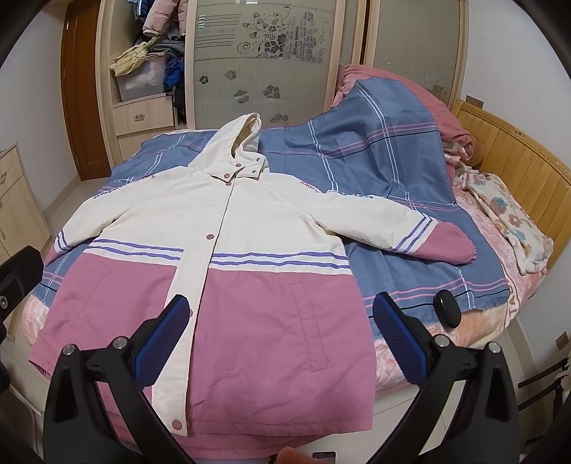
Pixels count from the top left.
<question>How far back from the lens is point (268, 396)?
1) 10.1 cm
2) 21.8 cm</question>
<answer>2)</answer>
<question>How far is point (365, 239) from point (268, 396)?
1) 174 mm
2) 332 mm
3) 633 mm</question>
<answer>2)</answer>
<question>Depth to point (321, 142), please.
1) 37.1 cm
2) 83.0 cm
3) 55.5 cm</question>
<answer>2)</answer>
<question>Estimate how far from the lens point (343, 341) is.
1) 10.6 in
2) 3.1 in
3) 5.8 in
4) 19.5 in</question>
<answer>1)</answer>
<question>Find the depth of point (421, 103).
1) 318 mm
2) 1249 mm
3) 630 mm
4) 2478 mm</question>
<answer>3)</answer>
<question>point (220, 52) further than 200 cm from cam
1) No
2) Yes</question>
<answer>1)</answer>
